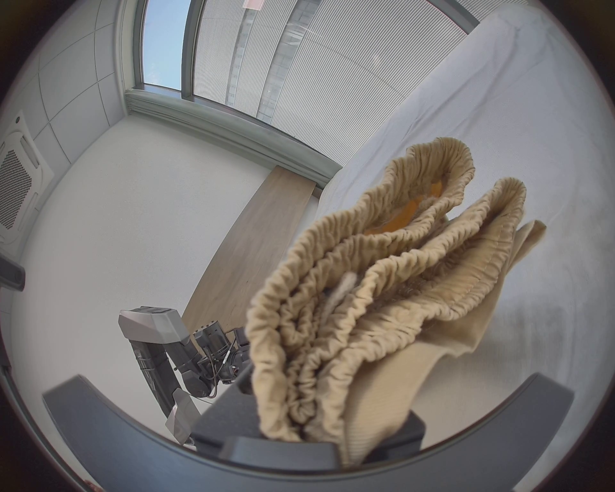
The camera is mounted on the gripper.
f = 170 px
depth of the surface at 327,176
It's roughly 1316 millimetres from the lens.
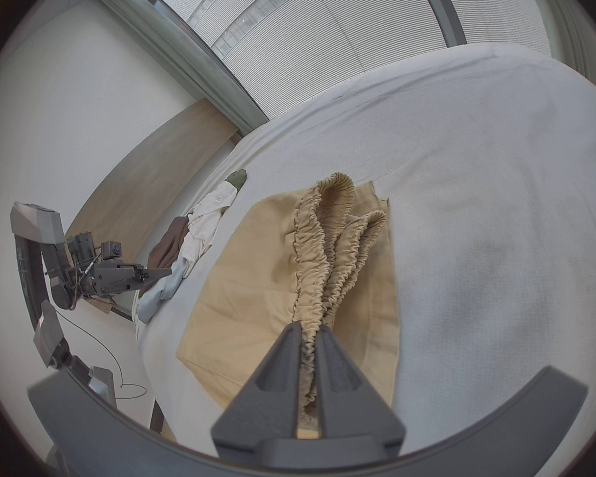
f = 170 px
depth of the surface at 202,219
It's roughly 430 millimetres from the lens.
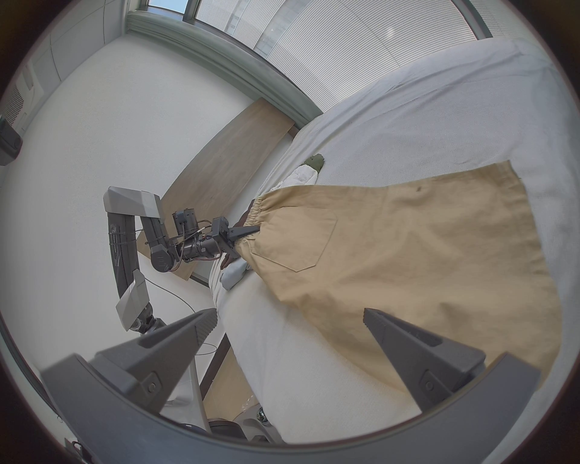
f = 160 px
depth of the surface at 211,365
It's roughly 935 millimetres from the lens.
